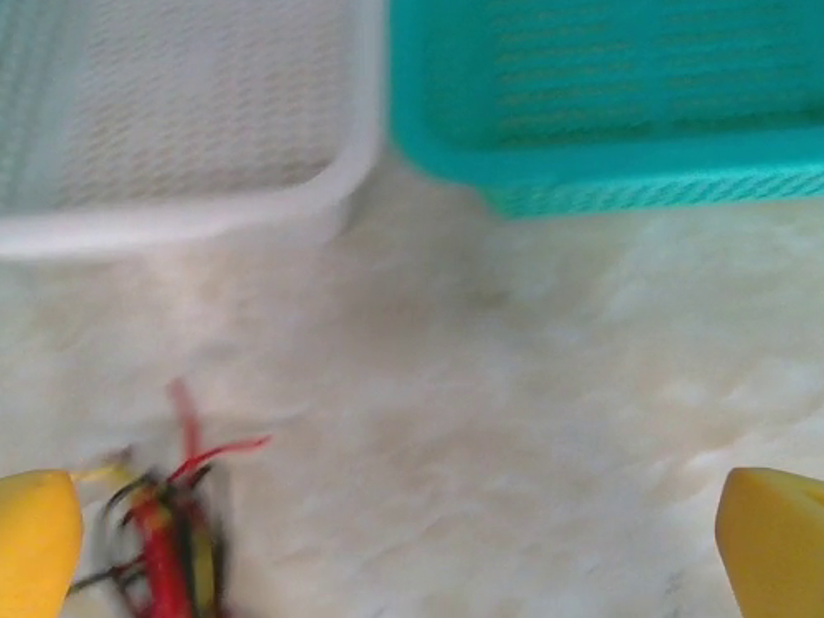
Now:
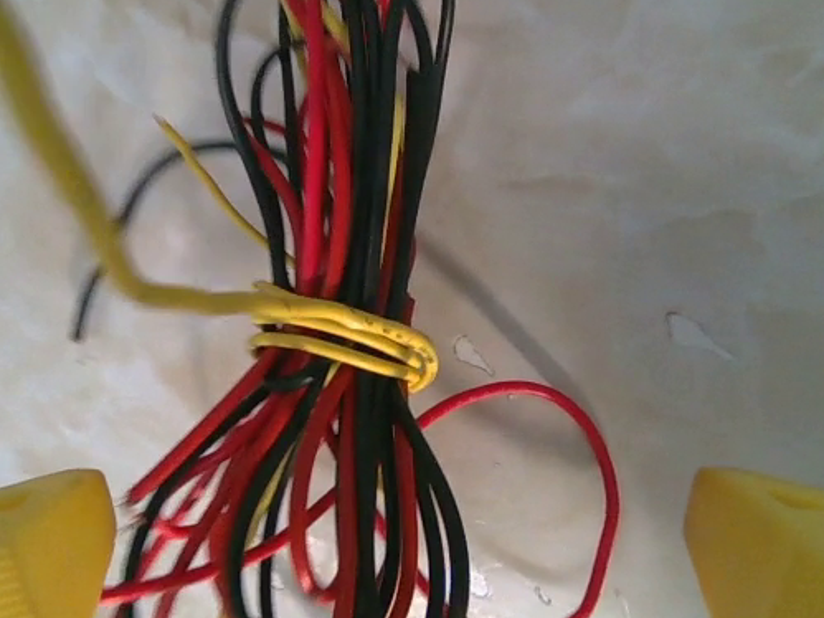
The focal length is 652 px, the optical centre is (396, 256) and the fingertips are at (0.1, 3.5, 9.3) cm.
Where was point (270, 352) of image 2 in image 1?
out of view
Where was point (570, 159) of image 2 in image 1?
[307, 538]
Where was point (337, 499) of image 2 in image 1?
out of view
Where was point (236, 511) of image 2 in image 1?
out of view
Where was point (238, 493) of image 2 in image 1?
out of view
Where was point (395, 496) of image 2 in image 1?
out of view
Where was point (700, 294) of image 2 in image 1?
[390, 598]
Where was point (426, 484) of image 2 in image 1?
out of view
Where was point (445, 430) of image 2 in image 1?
out of view
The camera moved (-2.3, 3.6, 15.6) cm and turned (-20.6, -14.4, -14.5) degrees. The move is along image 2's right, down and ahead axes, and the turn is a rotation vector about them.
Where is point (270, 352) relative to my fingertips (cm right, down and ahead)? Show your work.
In image 1: out of view, so can't triangulate
Estimated depth ~ 12.9 cm
Right of the camera = (x - centre x) * depth / focal length = (270 - 396) * 12.9 / 652 = -2.5 cm
Down from the camera = (y - centre y) * depth / focal length = (352 - 256) * 12.9 / 652 = 1.9 cm
Offset = (right, down, depth) - fingertips = (-2.5, 1.9, 12.9) - (0.1, 3.5, 9.3) = (-2.6, -1.6, 3.6) cm
Would closing now pinch that exact spot? no
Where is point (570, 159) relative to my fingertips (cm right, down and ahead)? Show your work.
In image 1: (307, 538)
Lens distortion: small
Without the rotation = (307, 538) rotated by (20.6, 14.4, 14.5) degrees = (439, 279)
Disparity in x = 439 - 570 = -131 px
Pixels from centre = 439 - 396 = 43 px
Depth = (focal length * move right - pixels from centre * move ahead) / disparity = (652 * (-2.3) - 43 * 15.6) / (-131) = (-1499.6 - 670.8) / (-131) = -2170.4 / (-131) = 16.6 cm
Right of the camera = (x - centre x) * depth / focal length = (570 - 396) * 16.6 / 652 = 4.4 cm
Down from the camera = (y - centre y) * depth / focal length = (159 - 256) * 16.6 / 652 = -2.5 cm
Offset = (right, down, depth) - fingertips = (4.4, -2.5, 16.6) - (0.1, 3.5, 9.3) = (4.3, -6.0, 7.3) cm
Would closing now pinch that exact spot? no
